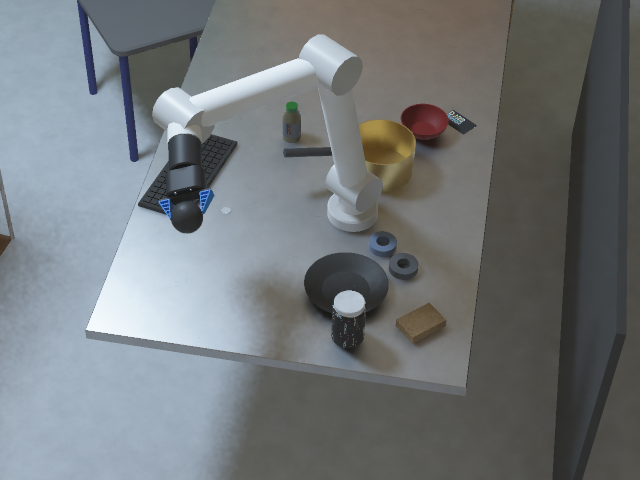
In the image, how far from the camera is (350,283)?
2.98 m

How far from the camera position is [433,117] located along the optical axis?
3.38m

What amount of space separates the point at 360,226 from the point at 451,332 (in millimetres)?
369

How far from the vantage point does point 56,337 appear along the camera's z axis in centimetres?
368.6

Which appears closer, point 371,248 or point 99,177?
point 371,248

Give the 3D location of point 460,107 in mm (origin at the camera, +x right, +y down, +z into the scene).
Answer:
(375, -354, 3431)

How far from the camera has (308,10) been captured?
3.72 meters

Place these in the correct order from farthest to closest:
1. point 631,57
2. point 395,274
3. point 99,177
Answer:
1. point 631,57
2. point 99,177
3. point 395,274

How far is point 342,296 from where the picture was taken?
9.167 feet

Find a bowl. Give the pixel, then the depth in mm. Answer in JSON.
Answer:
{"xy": [425, 120], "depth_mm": 3380}

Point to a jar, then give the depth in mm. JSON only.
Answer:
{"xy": [348, 319], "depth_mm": 2773}

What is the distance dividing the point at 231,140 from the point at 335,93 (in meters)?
0.65

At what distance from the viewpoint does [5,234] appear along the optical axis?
3965 mm

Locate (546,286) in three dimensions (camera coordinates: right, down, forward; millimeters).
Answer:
(682, 140, 3867)

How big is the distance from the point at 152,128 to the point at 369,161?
4.172 feet

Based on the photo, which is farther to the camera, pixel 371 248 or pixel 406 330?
pixel 371 248

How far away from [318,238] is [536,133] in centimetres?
151.1

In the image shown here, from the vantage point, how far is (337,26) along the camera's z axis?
3667mm

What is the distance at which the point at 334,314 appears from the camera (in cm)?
278.9
